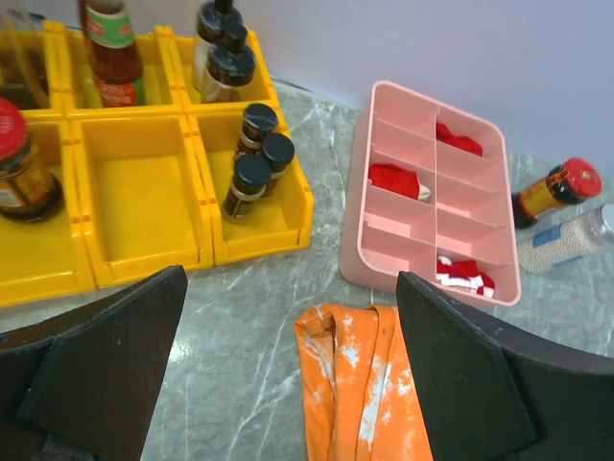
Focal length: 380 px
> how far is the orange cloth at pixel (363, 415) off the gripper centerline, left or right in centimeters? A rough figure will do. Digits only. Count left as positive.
-7
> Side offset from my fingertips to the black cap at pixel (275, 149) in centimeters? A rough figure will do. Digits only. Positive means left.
3
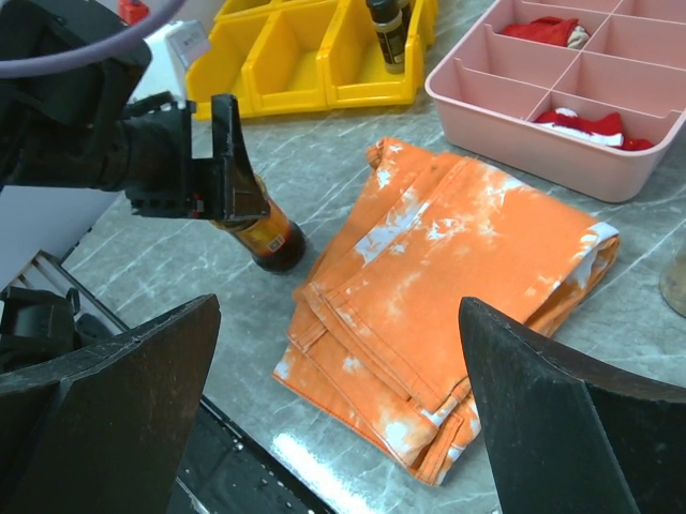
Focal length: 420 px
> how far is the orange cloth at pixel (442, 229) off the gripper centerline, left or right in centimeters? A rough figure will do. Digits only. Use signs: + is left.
-9
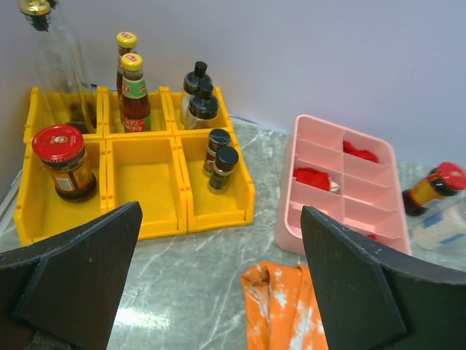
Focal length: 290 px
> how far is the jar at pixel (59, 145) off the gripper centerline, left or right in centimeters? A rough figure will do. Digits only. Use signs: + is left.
24
